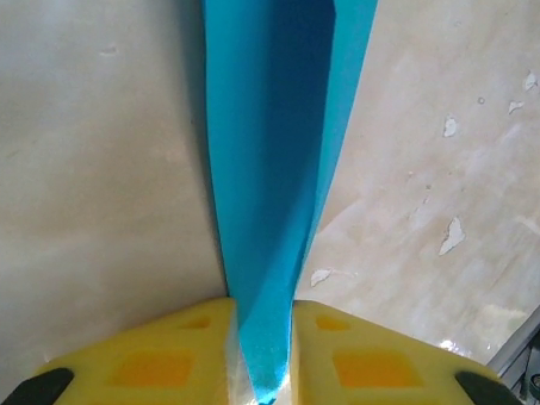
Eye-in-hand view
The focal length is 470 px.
Input: does the gripper's pointing line pass within 3 cm of the folded paper @ <274, 100>
(A) No
(B) Yes
Output: (A) No
Input: Let me know the depth of the folded paper @ <274, 100>.
(A) 7.8 cm
(B) 13.2 cm
Output: (A) 7.8 cm
